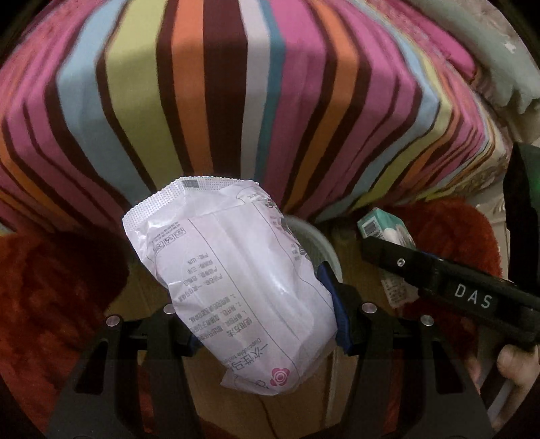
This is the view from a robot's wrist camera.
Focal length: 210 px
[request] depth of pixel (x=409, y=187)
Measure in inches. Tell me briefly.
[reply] Somewhere near 12.4in.
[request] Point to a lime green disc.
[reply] The camera can't see the lime green disc from here.
